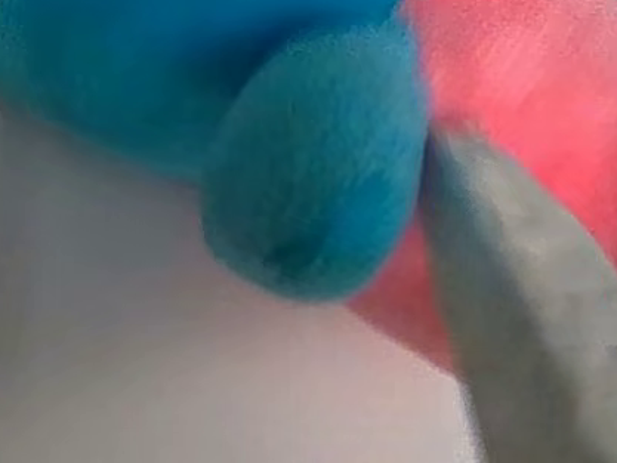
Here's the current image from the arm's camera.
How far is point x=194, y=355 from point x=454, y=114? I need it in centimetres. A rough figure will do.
8 cm
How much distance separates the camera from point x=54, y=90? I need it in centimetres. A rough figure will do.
14 cm
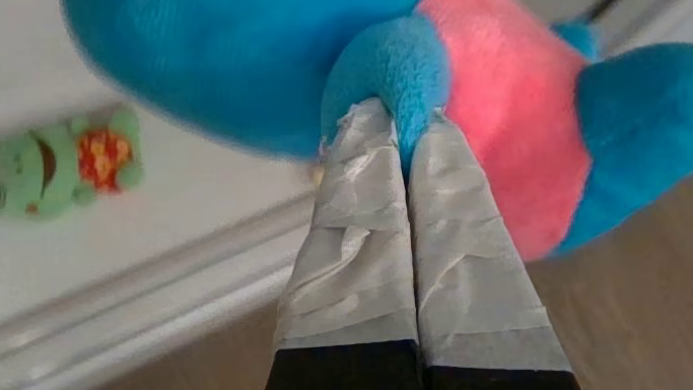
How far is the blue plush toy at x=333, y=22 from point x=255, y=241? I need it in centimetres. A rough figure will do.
73 cm
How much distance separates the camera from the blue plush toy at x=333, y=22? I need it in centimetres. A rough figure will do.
15 cm
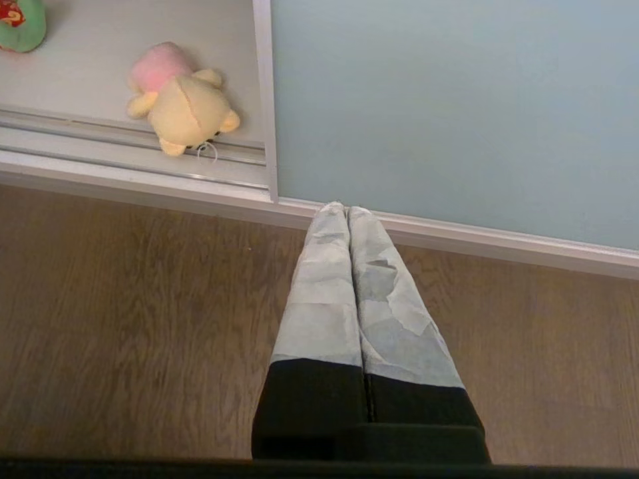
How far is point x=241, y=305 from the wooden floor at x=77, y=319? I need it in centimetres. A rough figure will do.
26 cm
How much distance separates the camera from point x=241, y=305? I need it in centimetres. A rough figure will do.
69 cm
